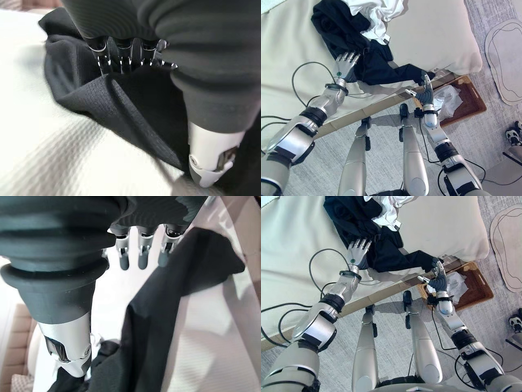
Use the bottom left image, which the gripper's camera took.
Q: nearer the camera? the spot at x=208, y=347 or the spot at x=19, y=277
A: spot at x=19, y=277
Q: nearer the camera? the spot at x=215, y=385 or the spot at x=239, y=359
A: spot at x=215, y=385
Q: nearer the camera? the spot at x=67, y=337 or the spot at x=251, y=252
A: spot at x=67, y=337
Q: Range to the spot at x=236, y=327 in centimetres?
A: 23.7
Q: How far is the spot at x=239, y=359 located from the spot at x=19, y=277 in centimetres?
A: 31.0
